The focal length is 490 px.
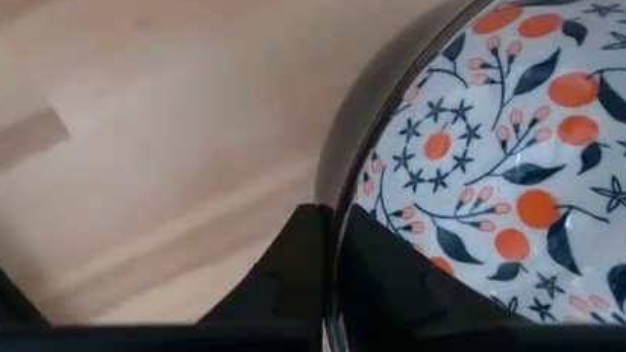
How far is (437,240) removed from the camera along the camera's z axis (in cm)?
15.2

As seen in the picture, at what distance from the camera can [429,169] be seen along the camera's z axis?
15.3 centimetres

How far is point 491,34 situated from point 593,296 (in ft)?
0.272

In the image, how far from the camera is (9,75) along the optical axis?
148mm

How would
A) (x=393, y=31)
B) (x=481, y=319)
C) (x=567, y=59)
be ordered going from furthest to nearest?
(x=393, y=31) → (x=567, y=59) → (x=481, y=319)

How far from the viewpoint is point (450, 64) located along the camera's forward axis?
0.456 feet

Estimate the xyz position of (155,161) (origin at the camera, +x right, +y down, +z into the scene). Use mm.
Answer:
(-56, -5, 170)

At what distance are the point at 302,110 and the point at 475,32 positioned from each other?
6.3 cm

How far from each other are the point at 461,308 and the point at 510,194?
0.353 ft

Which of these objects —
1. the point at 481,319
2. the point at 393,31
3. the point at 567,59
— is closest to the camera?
the point at 481,319

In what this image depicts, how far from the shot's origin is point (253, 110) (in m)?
0.169

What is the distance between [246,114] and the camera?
0.169 meters

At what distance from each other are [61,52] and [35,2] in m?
0.016

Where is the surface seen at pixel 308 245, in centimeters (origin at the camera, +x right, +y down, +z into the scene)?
(-0.1, 1.2, 8.4)

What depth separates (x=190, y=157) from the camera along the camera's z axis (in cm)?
17.2

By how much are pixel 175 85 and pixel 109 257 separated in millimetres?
70

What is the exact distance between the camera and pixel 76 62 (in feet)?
0.492

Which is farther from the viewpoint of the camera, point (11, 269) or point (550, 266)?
point (11, 269)

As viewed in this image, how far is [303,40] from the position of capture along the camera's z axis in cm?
16.2

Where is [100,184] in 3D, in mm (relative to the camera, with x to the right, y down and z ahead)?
(-75, 3, 169)

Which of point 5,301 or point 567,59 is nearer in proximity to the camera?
point 567,59

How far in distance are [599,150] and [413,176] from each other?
0.192 feet

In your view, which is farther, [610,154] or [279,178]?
[279,178]
